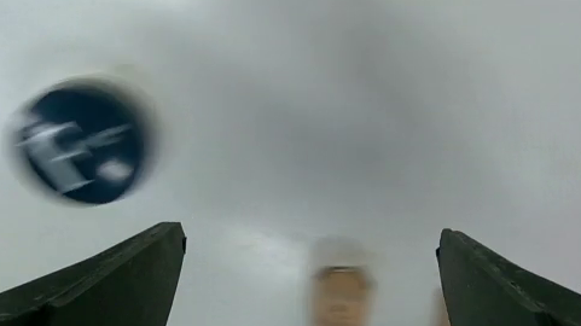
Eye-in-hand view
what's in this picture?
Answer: A blurry view of a pale, shiny surface with a round dark blue object with white marks at the left, a brownish object at the bottom, and two dark gripper fingers at the lower corners.
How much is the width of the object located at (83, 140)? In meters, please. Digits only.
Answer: 0.067
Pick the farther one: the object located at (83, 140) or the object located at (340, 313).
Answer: object located at (340, 313)
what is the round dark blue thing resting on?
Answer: a pale, shiny surface
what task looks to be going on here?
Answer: The gripper seems to be moving over a surface, perhaps to pick up the brownish object, but the blur makes it hard to be sure.
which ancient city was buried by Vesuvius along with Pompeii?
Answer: Herculaneum
